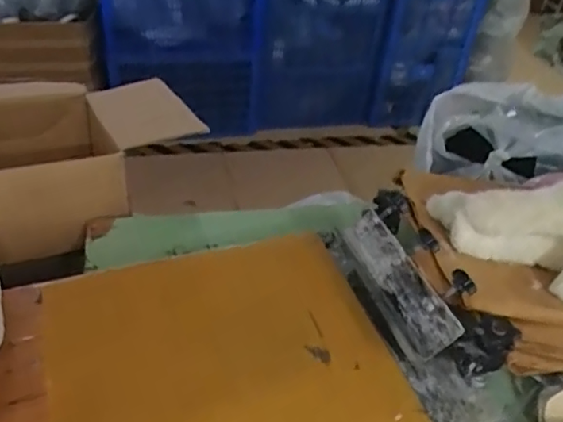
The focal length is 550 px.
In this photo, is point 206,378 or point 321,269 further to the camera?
point 321,269

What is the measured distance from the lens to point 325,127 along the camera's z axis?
2.54m

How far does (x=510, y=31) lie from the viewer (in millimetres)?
2599

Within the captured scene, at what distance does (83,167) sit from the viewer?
2.933 ft

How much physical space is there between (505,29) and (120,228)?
2.30m

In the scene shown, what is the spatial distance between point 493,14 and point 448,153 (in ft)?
4.91

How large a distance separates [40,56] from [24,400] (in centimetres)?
172.2

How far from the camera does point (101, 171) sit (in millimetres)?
910

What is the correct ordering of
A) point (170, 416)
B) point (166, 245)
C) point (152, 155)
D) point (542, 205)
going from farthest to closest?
point (152, 155)
point (166, 245)
point (542, 205)
point (170, 416)

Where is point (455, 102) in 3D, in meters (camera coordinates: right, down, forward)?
(0.439, -0.273, 1.383)

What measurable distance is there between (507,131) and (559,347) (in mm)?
675

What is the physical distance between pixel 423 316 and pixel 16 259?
25.55 inches

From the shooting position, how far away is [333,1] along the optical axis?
2262 millimetres

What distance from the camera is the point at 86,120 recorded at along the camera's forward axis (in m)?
1.22

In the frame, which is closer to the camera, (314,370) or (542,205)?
(314,370)

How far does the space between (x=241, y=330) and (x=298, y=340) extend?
7.4 centimetres

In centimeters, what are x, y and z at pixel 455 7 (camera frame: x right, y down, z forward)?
(71.3, -83.5, 224.8)

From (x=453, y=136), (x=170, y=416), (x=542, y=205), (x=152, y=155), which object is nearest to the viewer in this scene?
(x=170, y=416)

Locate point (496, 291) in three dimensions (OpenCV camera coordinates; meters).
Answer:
(0.277, 0.104, 0.706)

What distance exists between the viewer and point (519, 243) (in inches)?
31.02

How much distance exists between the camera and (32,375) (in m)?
0.64

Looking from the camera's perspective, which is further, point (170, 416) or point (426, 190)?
point (426, 190)

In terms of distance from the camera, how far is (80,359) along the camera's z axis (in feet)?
2.16
